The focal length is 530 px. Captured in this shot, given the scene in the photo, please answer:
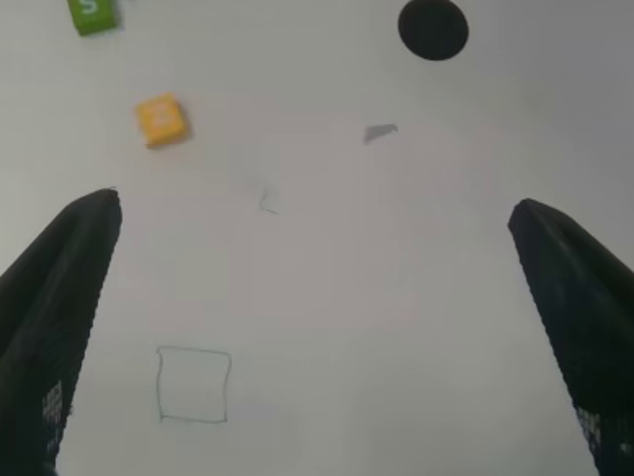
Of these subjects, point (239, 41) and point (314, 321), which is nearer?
point (314, 321)

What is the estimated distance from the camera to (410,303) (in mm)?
396

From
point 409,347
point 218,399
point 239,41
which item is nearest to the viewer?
point 218,399

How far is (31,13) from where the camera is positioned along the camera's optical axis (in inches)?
15.54

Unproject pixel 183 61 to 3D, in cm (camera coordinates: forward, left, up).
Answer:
(40.5, 10.4, 13.8)

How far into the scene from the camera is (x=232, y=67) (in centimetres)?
41.0

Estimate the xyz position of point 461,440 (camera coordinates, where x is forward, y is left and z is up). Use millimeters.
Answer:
(383, -101, -143)

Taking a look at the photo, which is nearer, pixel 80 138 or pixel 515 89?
pixel 80 138

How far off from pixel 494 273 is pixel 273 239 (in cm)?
16.7

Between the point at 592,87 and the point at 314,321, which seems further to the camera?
the point at 592,87

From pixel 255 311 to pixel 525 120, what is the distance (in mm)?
263

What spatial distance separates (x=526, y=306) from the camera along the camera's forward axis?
408 millimetres

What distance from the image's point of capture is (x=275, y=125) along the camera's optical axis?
0.406 meters

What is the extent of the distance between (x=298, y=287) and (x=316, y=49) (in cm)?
18.9

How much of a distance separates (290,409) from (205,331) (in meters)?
0.081

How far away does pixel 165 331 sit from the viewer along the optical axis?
36.7 cm

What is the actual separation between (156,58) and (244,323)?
0.705 feet

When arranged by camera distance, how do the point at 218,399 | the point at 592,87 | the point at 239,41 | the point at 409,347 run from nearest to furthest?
the point at 218,399 < the point at 409,347 < the point at 239,41 < the point at 592,87

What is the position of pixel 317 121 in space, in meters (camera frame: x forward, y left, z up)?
(0.412, 0.000, 0.090)

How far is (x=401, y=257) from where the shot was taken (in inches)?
15.80

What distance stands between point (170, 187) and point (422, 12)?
0.822 feet

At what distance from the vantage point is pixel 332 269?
15.45 inches

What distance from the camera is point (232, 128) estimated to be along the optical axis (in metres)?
0.401
